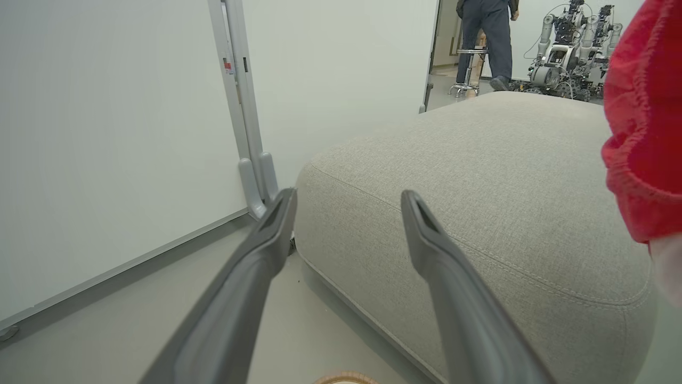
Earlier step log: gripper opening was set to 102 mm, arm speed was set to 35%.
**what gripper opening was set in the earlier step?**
102 mm

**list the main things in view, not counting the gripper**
padded grey seat, white panels, red fabric, person's legs, robot equipment

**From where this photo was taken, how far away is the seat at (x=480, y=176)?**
about 38.9 cm

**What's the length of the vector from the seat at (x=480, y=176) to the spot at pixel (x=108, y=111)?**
about 68.8 cm

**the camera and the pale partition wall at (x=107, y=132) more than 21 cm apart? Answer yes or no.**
yes

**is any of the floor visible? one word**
Yes

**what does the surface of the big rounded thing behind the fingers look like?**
It's a lightly flecked grey fabric with stitched seams.

